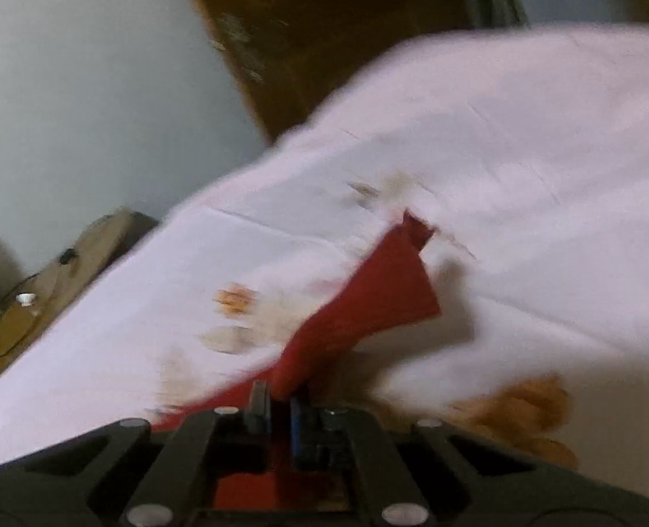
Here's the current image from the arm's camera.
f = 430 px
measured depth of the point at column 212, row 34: 93.1 cm
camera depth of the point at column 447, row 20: 131.0 cm
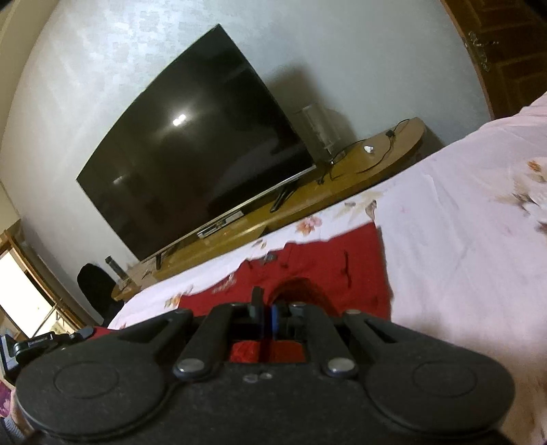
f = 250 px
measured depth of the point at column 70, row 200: 161.8 cm
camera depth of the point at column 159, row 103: 88.2 cm
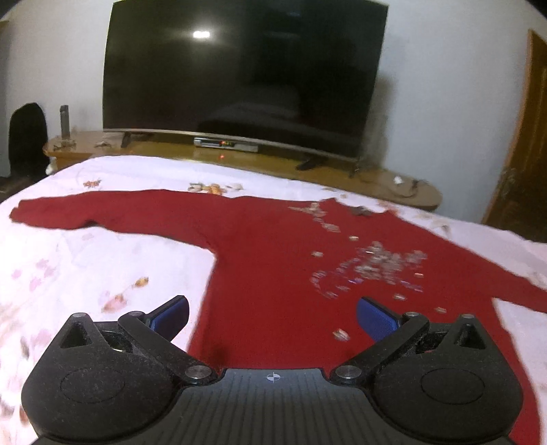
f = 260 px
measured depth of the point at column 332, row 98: 81.9 cm
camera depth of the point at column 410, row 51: 83.9 cm
